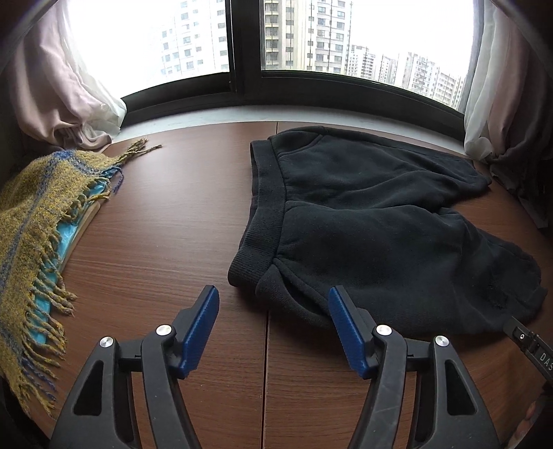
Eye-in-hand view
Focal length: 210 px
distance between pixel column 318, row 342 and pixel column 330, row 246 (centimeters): 8.0
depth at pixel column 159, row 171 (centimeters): 30.5
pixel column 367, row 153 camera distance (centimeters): 29.5
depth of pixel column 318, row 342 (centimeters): 15.3
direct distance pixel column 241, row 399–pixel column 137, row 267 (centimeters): 16.8
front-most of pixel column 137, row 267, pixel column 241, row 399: pixel column 241, row 399
